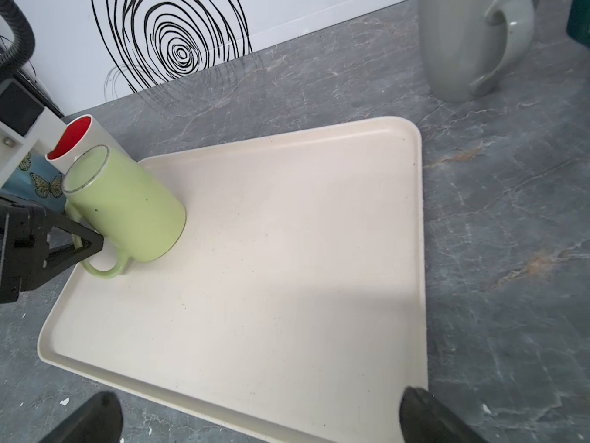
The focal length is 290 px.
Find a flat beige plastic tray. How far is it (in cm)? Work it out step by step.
Location: (258, 272)
Endpoints: (215, 423), (317, 128)
Span in pixels = √((317 - 215)² + (423 - 128)²) = 312 px
True span ≈ 27.5 cm
Distance from the camera = focal length × true span / span in pixels = 290 × 27.5 / 312 = 25.6 cm
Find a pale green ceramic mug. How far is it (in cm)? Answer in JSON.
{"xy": [130, 204], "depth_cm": 28.9}
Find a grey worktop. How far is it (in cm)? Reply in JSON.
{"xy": [529, 248], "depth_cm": 19.3}
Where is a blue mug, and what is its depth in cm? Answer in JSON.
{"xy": [40, 184], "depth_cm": 43.9}
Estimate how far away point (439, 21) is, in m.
0.224
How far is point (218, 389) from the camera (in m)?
0.229
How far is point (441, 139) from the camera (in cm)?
26.3
